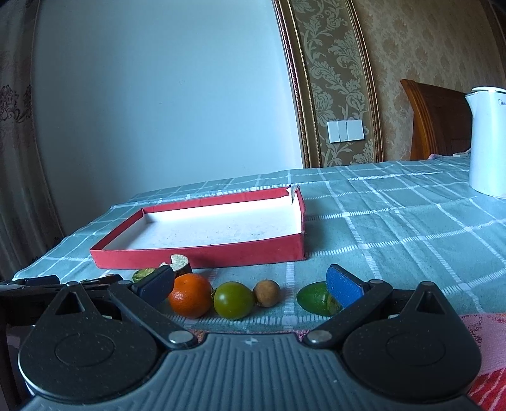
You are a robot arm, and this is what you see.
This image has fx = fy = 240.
depth from camera for the green fruit at (x=234, y=300)
I need it in centimetres. Leave out the unit.
18.6
To pick up the green fruit at (x=234, y=300), how wide is it across, in centimetres? Leave out the unit.
3.4
I want to know how far the wooden headboard at (x=443, y=117) is from the green fruit at (x=234, y=300). I need it in centimetres. Leave out the unit.
139.5
